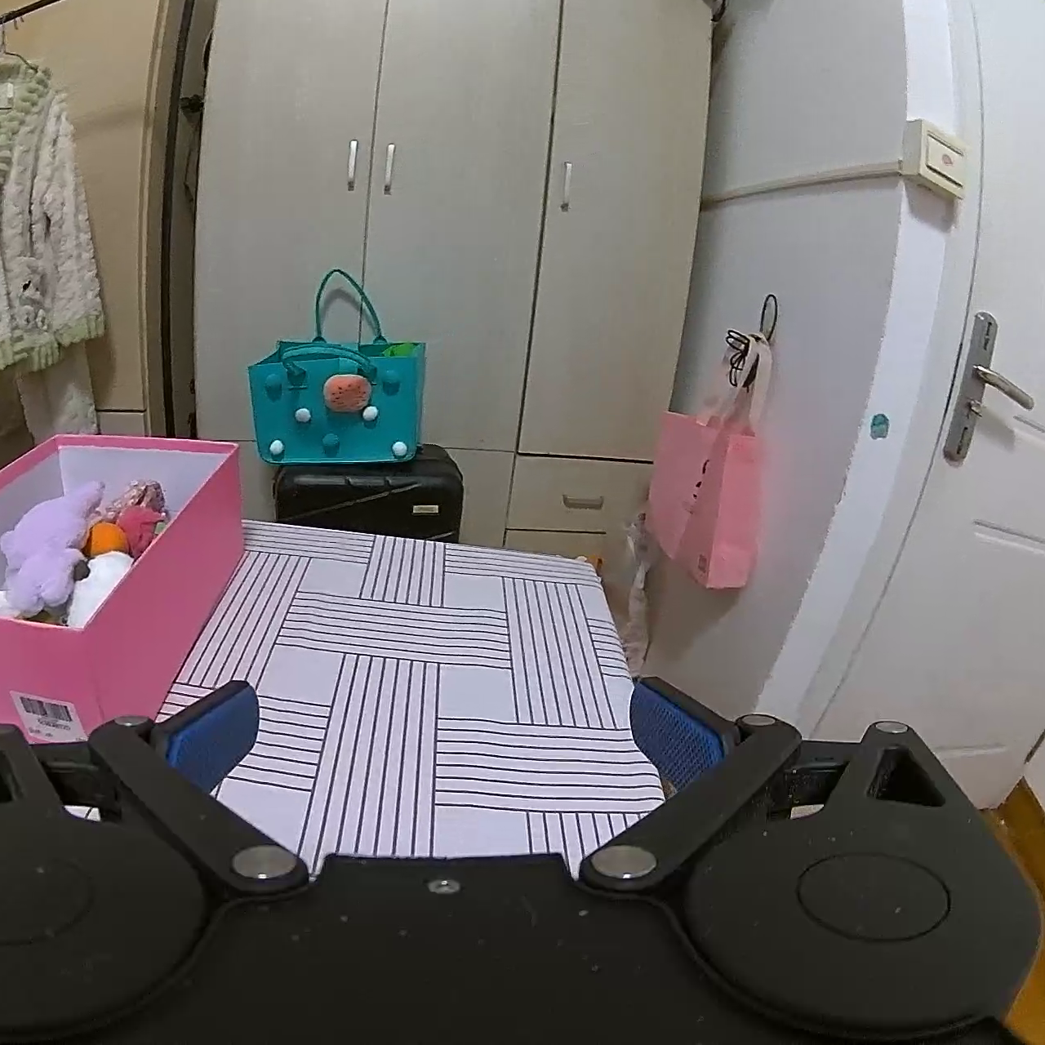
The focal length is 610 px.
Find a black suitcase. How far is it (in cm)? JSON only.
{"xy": [417, 497], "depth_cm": 113.1}
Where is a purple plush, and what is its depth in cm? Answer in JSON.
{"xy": [45, 541], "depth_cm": 38.4}
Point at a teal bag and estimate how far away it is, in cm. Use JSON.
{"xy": [326, 402], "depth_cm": 102.3}
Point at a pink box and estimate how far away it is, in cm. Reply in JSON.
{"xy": [113, 667], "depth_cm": 30.4}
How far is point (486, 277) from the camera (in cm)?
115.6
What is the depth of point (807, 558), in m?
0.78
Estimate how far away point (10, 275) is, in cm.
87.5
